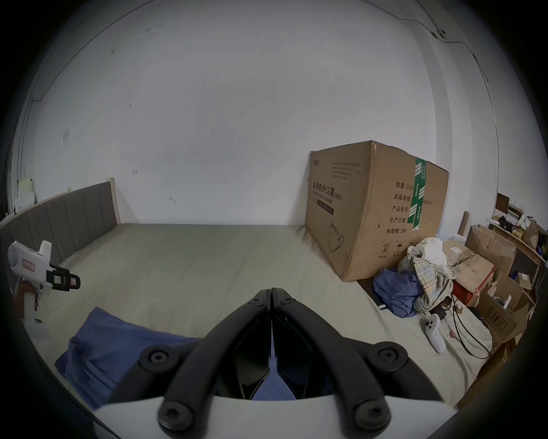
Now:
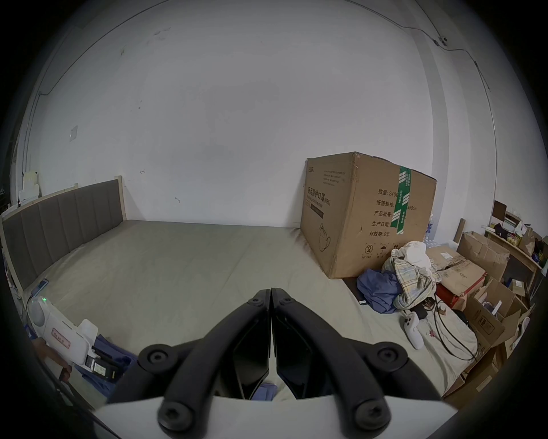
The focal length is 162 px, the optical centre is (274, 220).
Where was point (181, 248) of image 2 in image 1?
[177, 253]
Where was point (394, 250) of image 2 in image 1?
[410, 248]
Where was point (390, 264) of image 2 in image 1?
[408, 263]
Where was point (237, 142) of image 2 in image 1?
[235, 135]
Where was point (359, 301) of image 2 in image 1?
[378, 305]
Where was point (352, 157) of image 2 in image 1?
[368, 146]
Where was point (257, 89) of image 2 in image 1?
[255, 79]
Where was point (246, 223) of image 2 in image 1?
[247, 222]
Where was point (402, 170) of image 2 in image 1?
[418, 161]
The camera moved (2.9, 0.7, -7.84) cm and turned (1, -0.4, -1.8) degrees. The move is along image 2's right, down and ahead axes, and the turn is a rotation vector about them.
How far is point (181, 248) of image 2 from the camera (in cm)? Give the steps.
Same point in image 1: (177, 253)
Lens distortion: too large to triangulate
Estimated depth: about 73.5 cm
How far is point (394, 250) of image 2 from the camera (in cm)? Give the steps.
Same point in image 1: (410, 248)
Lens distortion: too large to triangulate
Estimated depth: about 57.2 cm
